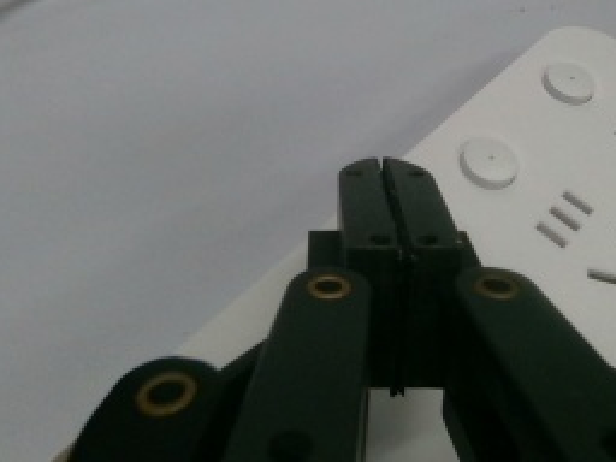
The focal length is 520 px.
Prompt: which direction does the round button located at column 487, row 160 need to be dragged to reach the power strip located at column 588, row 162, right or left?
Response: Right.

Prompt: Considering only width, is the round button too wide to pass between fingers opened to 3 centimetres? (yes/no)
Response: No.

